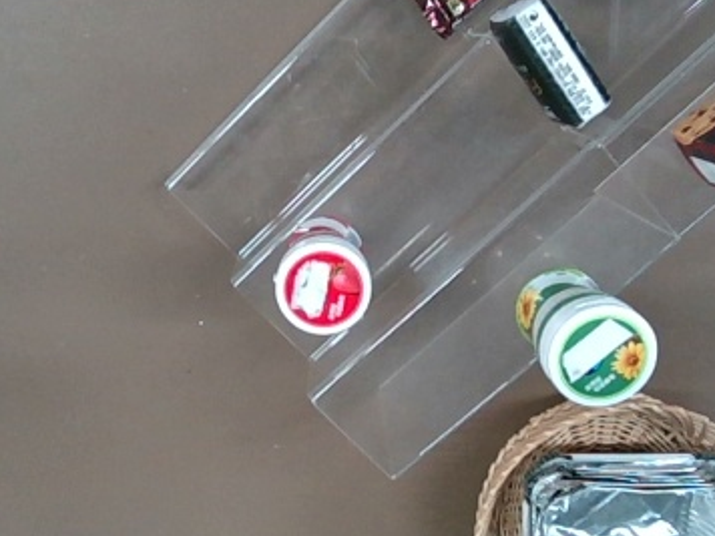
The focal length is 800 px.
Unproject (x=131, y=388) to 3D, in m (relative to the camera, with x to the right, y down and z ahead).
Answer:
(-0.180, 0.096, 0.628)

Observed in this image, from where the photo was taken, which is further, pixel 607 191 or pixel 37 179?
pixel 37 179

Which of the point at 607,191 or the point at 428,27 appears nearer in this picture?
the point at 607,191

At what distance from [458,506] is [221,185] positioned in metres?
0.329

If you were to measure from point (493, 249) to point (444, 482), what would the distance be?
206mm

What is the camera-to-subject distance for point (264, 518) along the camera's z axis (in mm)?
661

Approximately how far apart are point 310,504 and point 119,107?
352 mm

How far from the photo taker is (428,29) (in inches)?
22.32

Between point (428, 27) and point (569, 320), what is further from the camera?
point (428, 27)

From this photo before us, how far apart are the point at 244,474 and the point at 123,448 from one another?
10.1 centimetres

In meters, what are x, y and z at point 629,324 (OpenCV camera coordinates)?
(0.129, 0.027, 0.383)

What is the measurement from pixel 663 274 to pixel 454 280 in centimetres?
16.4

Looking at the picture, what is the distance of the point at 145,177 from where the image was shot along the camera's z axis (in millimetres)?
587

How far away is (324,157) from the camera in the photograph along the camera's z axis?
0.585 meters

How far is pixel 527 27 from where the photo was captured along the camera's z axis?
0.414 m

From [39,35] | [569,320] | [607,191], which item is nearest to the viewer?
[569,320]

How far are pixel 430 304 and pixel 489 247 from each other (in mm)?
59

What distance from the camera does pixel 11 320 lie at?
61.1 cm

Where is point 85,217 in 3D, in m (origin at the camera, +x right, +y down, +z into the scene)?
(-0.204, -0.038, 0.593)

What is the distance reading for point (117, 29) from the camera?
1.833 ft

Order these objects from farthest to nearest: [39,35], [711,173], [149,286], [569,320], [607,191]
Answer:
1. [149,286]
2. [39,35]
3. [607,191]
4. [711,173]
5. [569,320]

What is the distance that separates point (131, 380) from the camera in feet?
2.054

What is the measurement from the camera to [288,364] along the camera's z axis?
2.065ft
